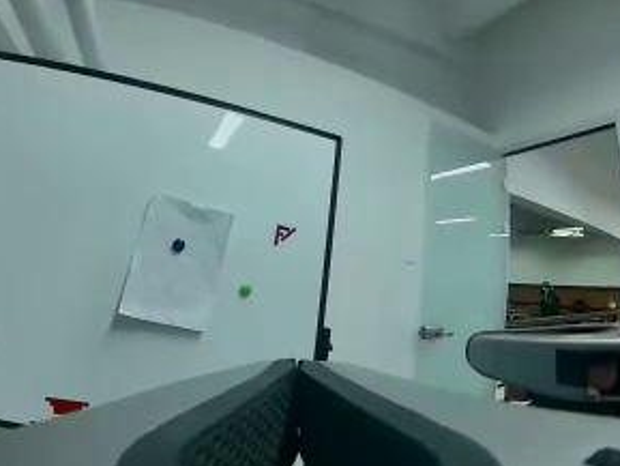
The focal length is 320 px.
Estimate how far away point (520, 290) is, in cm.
237.7
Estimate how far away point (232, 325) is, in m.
0.783
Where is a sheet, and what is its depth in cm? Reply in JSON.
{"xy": [176, 260], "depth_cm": 74.5}
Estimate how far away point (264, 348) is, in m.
0.810
